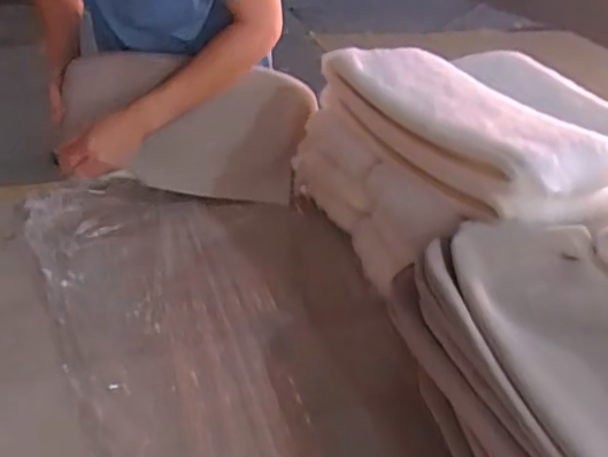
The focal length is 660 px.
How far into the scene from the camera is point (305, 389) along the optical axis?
2.800 ft

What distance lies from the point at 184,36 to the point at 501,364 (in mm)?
778

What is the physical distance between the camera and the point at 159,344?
2.786 ft

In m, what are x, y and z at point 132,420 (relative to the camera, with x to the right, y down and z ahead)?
(-0.196, 0.219, 0.754)

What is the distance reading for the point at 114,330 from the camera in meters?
0.854

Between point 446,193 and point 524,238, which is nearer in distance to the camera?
point 524,238

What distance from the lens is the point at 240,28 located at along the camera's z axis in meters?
1.050

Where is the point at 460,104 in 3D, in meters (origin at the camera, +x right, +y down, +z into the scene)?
(0.215, -0.171, 0.916)

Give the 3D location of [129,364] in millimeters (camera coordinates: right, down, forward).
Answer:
(-216, 168, 815)

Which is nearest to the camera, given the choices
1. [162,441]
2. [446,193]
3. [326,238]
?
[162,441]

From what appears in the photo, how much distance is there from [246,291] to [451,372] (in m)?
0.407

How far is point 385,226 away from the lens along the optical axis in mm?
978

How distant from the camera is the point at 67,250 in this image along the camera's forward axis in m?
1.010

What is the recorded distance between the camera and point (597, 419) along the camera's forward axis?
0.587 m

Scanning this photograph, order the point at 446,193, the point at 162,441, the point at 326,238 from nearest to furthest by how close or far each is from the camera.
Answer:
the point at 162,441 → the point at 446,193 → the point at 326,238

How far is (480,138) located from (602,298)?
8.99 inches

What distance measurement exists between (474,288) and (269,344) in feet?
1.018

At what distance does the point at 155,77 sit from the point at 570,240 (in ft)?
2.357

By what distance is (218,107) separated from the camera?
113.4 centimetres

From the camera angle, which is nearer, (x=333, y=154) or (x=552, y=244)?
(x=552, y=244)

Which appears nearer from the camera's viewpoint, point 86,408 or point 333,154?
point 86,408

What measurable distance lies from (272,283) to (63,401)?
0.351m

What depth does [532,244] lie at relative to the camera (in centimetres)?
76.9
